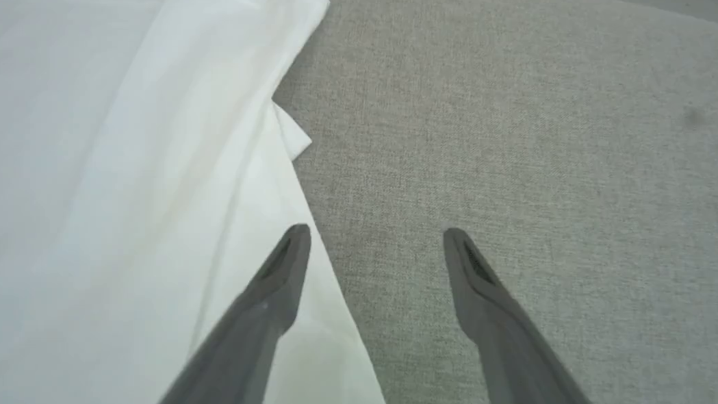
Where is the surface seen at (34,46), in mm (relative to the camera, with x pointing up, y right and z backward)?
(79, -163, -164)

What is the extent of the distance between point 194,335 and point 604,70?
23.4cm

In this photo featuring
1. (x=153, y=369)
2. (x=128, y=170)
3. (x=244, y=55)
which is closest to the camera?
(x=153, y=369)

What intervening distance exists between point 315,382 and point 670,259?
161 mm

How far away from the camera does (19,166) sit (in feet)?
0.46

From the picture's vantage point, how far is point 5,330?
0.395ft

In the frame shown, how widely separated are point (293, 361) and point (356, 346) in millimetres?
23

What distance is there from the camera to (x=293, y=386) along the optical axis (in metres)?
0.12

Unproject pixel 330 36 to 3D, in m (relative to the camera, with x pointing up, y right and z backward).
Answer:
(0.085, -0.014, -0.175)

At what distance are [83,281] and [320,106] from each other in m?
0.12

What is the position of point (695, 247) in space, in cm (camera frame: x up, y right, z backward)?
(-2.1, 15.6, -14.8)

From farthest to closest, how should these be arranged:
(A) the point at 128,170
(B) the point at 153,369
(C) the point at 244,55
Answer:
(C) the point at 244,55
(A) the point at 128,170
(B) the point at 153,369

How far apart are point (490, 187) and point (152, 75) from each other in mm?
162

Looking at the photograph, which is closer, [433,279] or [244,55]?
[433,279]

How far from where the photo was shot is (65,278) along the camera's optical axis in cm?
12.7

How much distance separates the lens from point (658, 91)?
177 millimetres

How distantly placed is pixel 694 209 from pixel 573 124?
2.76 inches

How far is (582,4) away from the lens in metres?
0.20

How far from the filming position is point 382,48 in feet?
0.57

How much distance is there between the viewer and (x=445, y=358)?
0.406ft

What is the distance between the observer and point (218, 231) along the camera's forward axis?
0.13 metres

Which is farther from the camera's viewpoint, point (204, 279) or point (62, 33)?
point (62, 33)

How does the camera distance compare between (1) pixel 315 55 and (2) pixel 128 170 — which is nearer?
(2) pixel 128 170
